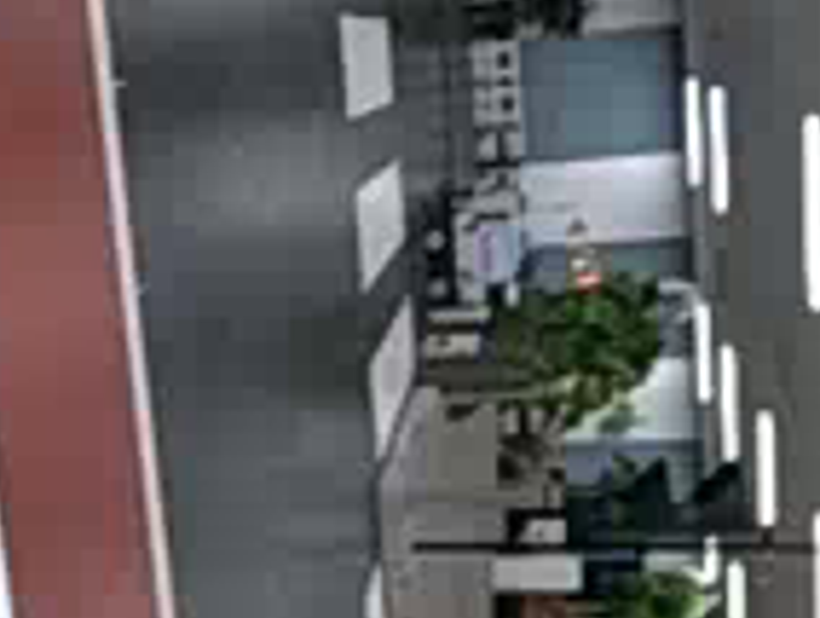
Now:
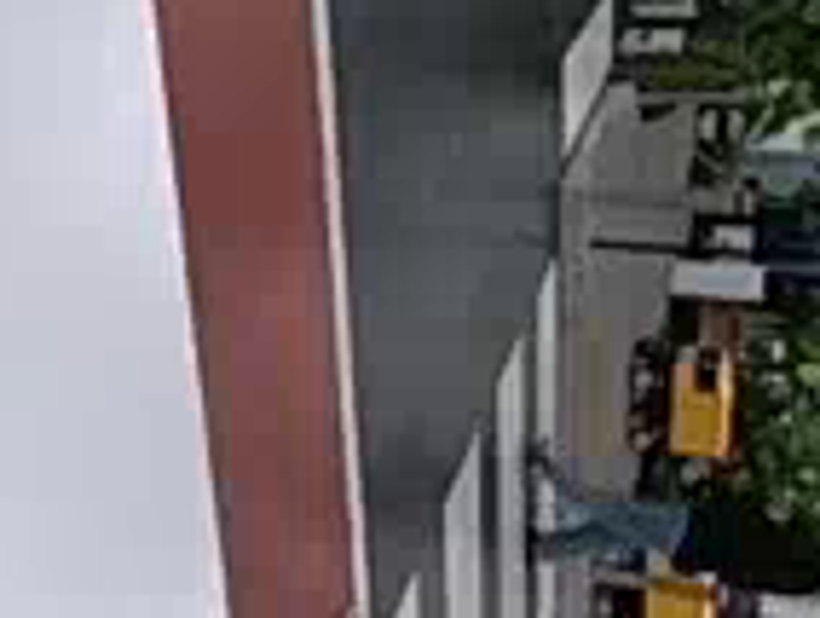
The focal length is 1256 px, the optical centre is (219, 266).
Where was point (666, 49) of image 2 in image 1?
[464, 351]
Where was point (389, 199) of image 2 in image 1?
[212, 515]
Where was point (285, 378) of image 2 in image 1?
out of view
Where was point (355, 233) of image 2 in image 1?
[179, 554]
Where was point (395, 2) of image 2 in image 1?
[207, 321]
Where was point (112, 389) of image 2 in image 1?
out of view
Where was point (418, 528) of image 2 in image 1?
out of view
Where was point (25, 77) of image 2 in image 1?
out of view
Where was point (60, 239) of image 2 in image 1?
out of view
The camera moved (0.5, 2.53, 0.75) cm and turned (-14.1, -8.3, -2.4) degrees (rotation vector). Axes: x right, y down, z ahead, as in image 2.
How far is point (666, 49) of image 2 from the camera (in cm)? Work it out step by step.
Same point in image 1: (464, 351)
Lens distortion: small
With the camera's turn undone = (464, 351) rotated by (14.1, 8.3, 2.4) degrees = (668, 51)
Disparity in x = 668 - 666 = 2 px, too small to triangulate
Estimated depth: about 862.3 cm
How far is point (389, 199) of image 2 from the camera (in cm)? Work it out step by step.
Same point in image 1: (212, 515)
Lens distortion: small
With the camera's turn undone = (212, 515) rotated by (14.1, 8.3, 2.4) degrees = (391, 206)
Disparity in y = 206 - 199 = 7 px, too small to triangulate
Estimated depth: about 372.7 cm
